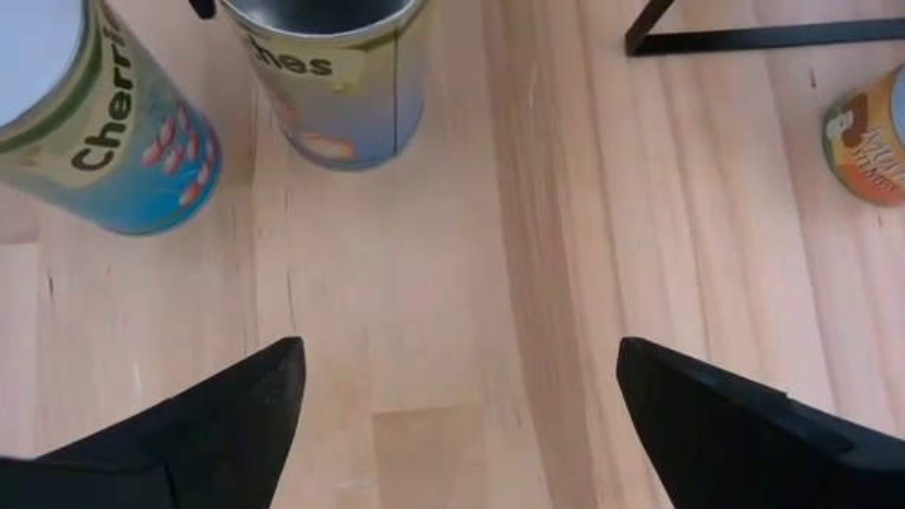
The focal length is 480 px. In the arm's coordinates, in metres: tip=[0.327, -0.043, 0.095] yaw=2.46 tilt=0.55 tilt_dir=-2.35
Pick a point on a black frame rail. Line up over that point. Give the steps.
Black frame rail: at (647, 44)
Spot straight below the gripper: (433, 360)
Gap right in the picture ≈ 0.105 m
Gap up in the picture ≈ 0.153 m
Picture right, in the arm's axes = (cos(yaw), sin(yaw)) = (cos(2.46), sin(2.46)) = (-0.777, 0.630)
Picture up, in the arm's axes = (-sin(yaw), cos(yaw)) = (-0.630, -0.777)
Move = gap right × picture right + gap up × picture up = 0.105 × (-0.777, 0.630) + 0.153 × (-0.630, -0.777) = (-0.178, -0.053) m
New position = tip + move = (0.327, -0.043) + (-0.178, -0.053) = (0.149, -0.096) m
Distance to move = √((-0.178)² + (-0.053)²) = 0.186 m
Lined up before moving (within 0.02 m)? 0.186 ≥ 0.02, so no
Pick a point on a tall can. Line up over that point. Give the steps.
Tall can: at (76, 126)
Spot straight below the gripper: (433, 360)
Gap right in the picture ≈ -0.104 m
Gap up in the picture ≈ 0.060 m
Picture right, in the arm's axes = (cos(yaw), sin(yaw)) = (cos(2.46), sin(2.46)) = (-0.777, 0.630)
Picture up, in the arm's axes = (-sin(yaw), cos(yaw)) = (-0.630, -0.777)
Move = gap right × picture right + gap up × picture up = -0.104 × (-0.777, 0.630) + 0.060 × (-0.630, -0.777) = (0.043, -0.112) m
New position = tip + move = (0.327, -0.043) + (0.043, -0.112) = (0.370, -0.155) m
Distance to move = √(0.043² + (-0.112)²) = 0.120 m
Lined up before moving (within 0.02 m)? 0.120 ≥ 0.02, so no
